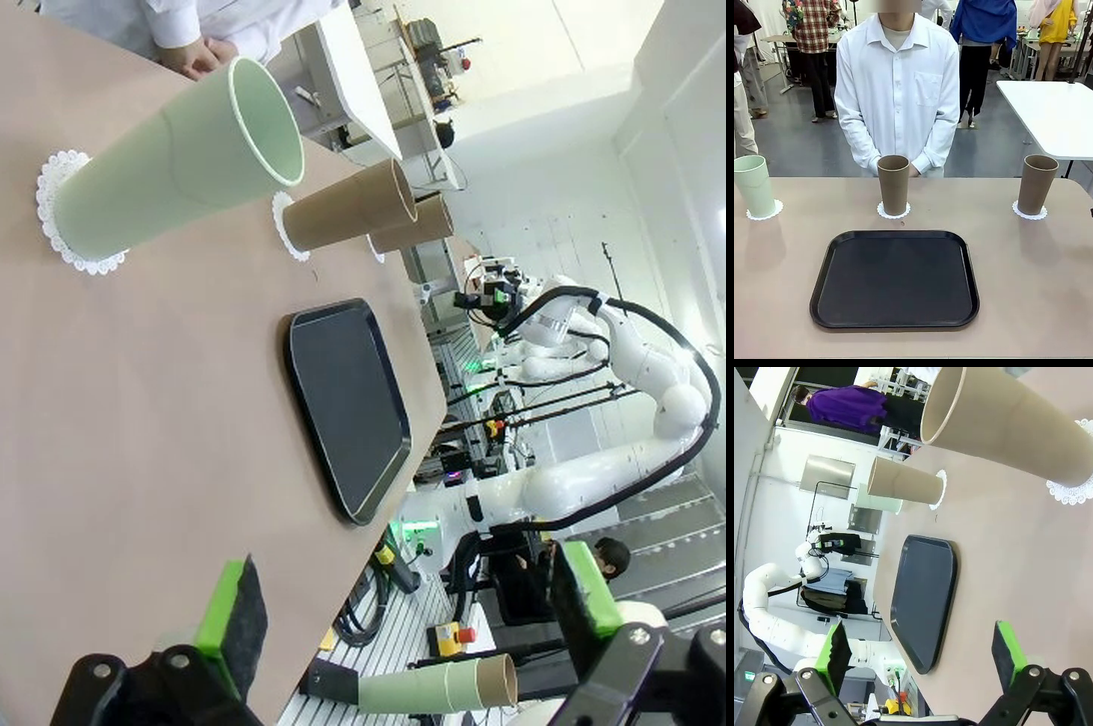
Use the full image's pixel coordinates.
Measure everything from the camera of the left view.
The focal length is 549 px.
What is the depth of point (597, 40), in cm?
402.7
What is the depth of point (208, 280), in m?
0.48
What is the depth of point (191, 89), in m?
0.26
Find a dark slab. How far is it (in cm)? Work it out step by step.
Pixel: (344, 406)
Endpoints: (319, 308), (383, 498)
Apparent size = sqrt((383 - 319)^2 + (498 - 308)^2) = 200 px
Physical size: about 27.8 cm
Depth = focal length * physical size / apparent size = 549 * 27.8 / 200 = 76.3 cm
